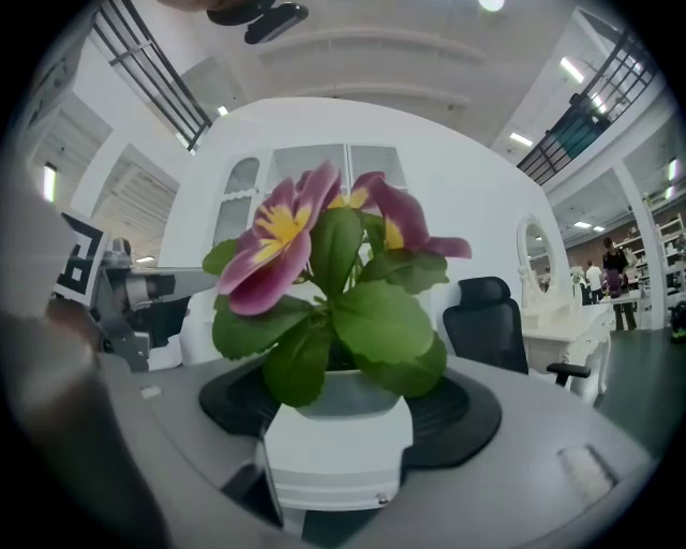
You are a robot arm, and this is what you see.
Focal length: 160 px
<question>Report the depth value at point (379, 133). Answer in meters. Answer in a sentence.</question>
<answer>The distance from the camera to point (379, 133) is 1.021 m.</answer>
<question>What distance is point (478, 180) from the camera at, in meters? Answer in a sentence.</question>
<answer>Seen from the camera, point (478, 180) lies at a depth of 0.951 m.</answer>
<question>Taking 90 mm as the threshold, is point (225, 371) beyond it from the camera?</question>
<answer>no</answer>
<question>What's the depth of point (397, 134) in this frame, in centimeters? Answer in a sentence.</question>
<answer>Point (397, 134) lies at roughly 103.5 cm from the camera.</answer>
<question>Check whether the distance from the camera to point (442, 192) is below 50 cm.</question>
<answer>no</answer>
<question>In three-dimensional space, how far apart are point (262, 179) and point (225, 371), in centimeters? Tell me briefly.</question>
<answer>Straight-line distance, point (262, 179) to point (225, 371): 86.3 cm.</answer>
